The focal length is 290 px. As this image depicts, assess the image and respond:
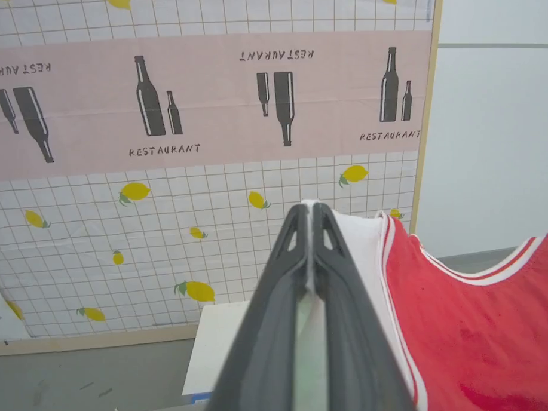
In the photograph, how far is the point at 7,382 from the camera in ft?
3.105

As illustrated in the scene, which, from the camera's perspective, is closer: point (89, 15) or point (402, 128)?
point (89, 15)

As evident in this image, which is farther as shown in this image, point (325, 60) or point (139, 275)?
point (139, 275)

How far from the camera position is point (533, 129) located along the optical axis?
959 mm

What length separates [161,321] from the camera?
3.258ft

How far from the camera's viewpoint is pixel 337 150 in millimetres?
770

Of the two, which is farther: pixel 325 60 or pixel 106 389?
pixel 106 389

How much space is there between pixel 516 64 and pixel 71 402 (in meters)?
1.723

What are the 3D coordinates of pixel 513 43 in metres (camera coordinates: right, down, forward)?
(0.767, -0.521, 0.825)

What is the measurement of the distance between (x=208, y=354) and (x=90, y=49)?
80.0 cm

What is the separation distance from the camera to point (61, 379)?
3.102 feet

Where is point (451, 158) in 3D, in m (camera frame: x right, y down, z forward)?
(0.640, -0.172, 0.990)

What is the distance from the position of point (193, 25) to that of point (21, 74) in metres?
0.396

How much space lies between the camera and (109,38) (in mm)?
630

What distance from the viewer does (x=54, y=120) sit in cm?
69.9

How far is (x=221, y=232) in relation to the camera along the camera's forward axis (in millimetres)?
858

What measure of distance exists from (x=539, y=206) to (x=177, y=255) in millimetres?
1421

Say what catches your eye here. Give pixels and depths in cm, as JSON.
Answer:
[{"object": "wall panel", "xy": [157, 107], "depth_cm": 70.0}, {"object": "white box", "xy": [217, 341], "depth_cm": 85.6}]
